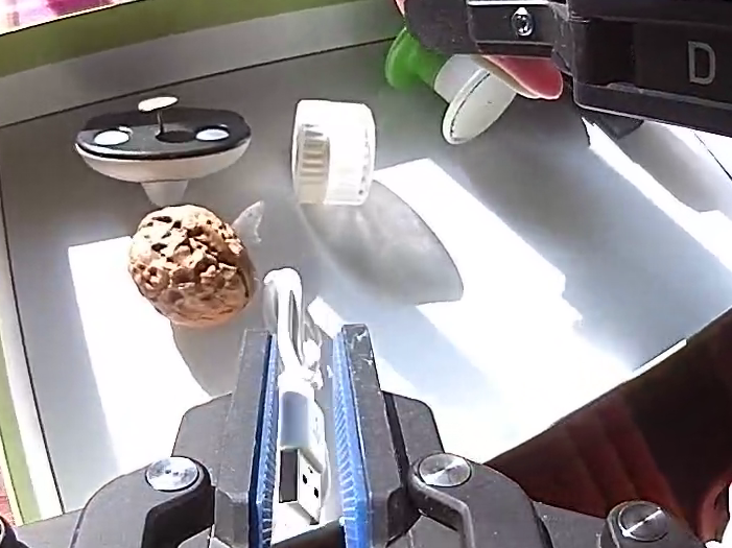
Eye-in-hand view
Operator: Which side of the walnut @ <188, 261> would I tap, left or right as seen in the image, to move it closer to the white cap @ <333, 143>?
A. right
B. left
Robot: B. left
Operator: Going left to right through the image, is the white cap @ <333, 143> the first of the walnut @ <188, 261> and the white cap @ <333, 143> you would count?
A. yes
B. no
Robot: B. no
